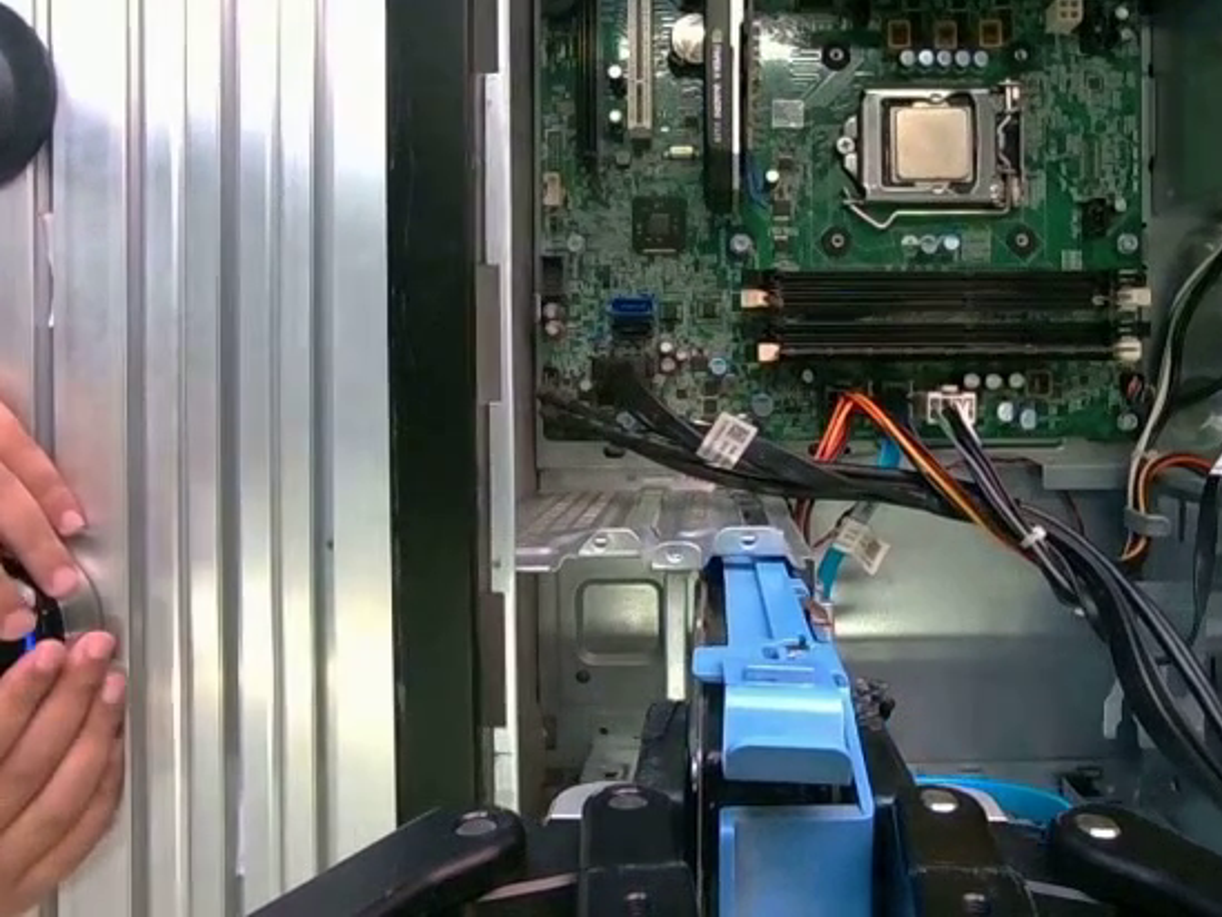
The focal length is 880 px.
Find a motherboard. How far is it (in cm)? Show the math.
Location: (842, 72)
Edges: (539, 145), (1140, 145)
Span in the image = 1140 − 539 = 601 px
Real span ≈ 24.3 cm
Distance = focal length × real span / span in the image = 880 × 24.3 / 601 = 35.6 cm
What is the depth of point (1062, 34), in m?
0.35
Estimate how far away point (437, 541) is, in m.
0.20
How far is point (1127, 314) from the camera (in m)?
0.35
